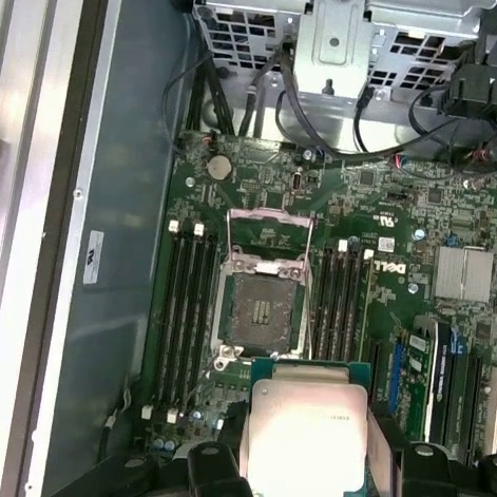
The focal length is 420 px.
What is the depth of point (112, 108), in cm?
21.6
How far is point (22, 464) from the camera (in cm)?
19.1
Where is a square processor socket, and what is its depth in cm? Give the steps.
Pixel: (263, 301)
Opposite edges: (257, 348), (266, 277)
Size in the image = sqrt((266 - 257)**2 + (348 - 277)**2) = 72 px
Real size ~ 5.8 cm
Distance = focal length * real size / size in the image = 420 * 5.8 / 72 = 33.8 cm
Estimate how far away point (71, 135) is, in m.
0.200
